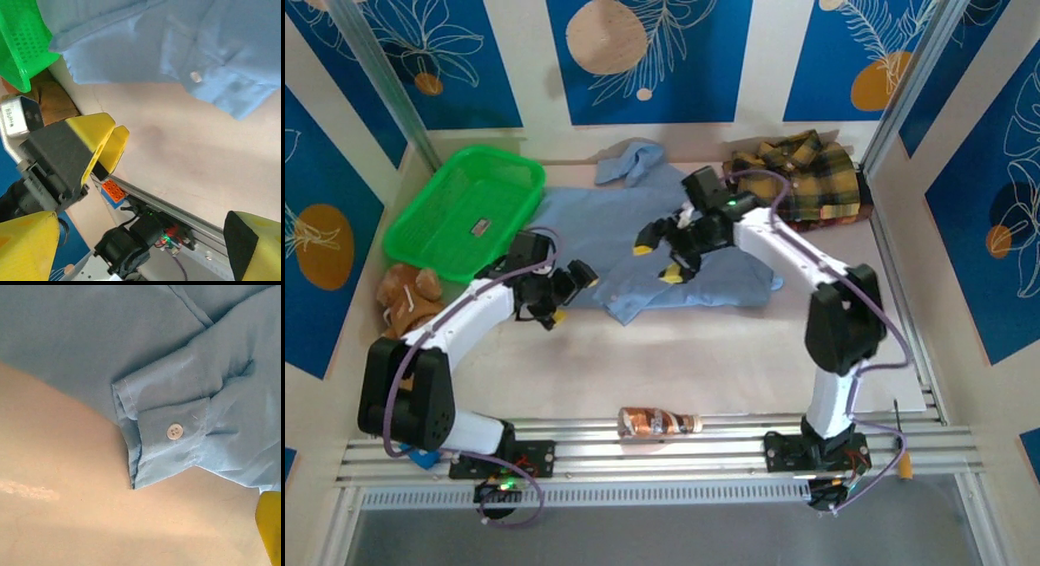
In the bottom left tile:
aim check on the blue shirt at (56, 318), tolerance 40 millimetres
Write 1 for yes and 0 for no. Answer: 0
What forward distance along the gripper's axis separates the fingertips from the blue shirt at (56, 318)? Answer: 0.073 metres
